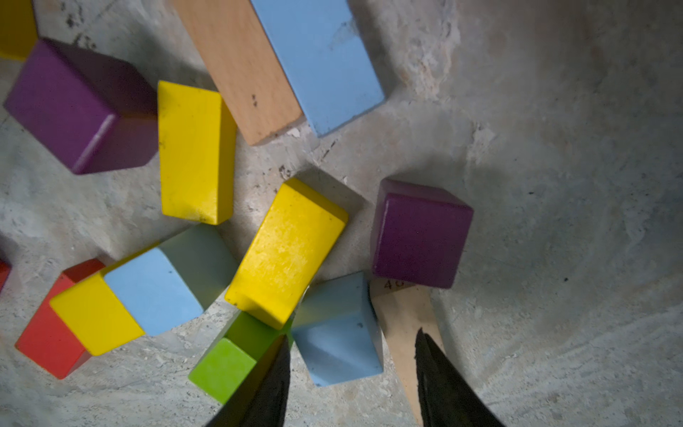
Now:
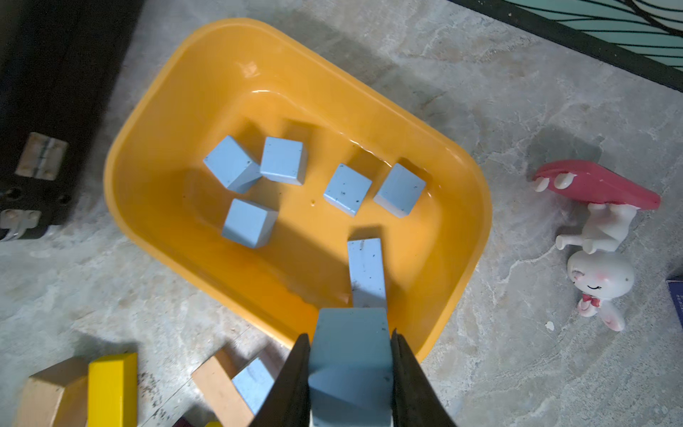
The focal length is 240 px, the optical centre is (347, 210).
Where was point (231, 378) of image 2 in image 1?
out of view
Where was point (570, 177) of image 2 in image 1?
out of view
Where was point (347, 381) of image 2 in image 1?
moved
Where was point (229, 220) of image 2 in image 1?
out of view
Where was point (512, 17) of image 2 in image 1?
out of view
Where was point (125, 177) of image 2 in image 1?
out of view
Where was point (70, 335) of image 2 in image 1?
out of view
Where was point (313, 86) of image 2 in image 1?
out of view
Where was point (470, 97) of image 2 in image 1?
out of view
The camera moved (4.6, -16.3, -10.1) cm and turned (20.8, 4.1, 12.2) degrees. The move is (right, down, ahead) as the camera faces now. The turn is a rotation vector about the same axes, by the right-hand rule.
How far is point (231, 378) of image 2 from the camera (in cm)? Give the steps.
Same point in image 1: out of view, so can't triangulate
Depth by eye ~ 19.6 cm
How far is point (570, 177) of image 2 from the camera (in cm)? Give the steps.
Same point in image 1: out of view, so can't triangulate
Depth by eye ~ 18.5 cm
